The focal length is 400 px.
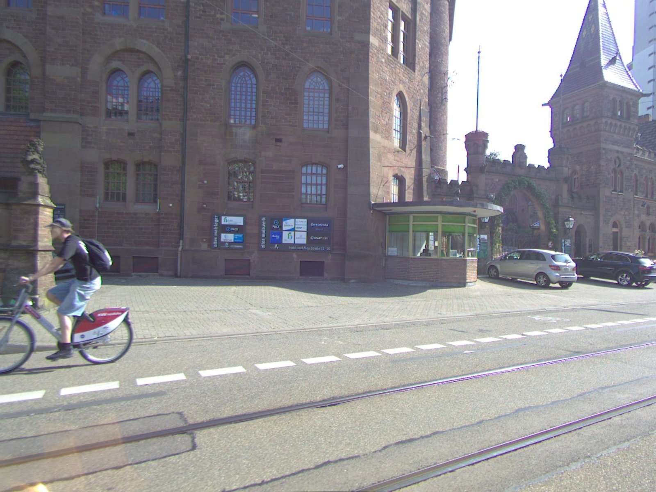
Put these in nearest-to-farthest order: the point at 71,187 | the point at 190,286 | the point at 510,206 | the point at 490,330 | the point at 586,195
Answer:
the point at 490,330 → the point at 190,286 → the point at 71,187 → the point at 586,195 → the point at 510,206

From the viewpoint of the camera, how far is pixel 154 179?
16.4 meters

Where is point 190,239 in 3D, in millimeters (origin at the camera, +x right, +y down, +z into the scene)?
(-5457, -254, 16220)

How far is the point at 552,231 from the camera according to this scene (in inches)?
954

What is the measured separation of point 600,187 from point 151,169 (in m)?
26.3

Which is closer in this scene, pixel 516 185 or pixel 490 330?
pixel 490 330

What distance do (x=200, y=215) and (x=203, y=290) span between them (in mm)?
4665

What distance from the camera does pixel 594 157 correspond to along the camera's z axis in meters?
25.7

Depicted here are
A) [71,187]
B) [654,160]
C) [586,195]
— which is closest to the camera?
[71,187]

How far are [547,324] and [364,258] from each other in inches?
332

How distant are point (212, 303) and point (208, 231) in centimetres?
654

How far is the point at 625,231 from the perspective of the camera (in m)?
26.7

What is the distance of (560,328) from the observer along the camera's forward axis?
26.7 feet

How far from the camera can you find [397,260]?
54.1ft

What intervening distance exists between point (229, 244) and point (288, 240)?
2.36 meters

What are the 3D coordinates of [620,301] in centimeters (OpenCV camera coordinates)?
(987, 181, 1335)

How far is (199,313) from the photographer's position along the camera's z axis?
357 inches

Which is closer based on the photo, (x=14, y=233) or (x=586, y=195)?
(x=14, y=233)

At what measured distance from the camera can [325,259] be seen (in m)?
16.6

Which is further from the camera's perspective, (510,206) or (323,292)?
(510,206)

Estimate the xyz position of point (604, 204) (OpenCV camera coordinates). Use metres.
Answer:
(17.99, -2.61, 25.83)

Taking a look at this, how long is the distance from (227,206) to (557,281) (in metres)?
15.2

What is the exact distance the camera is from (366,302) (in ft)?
37.2
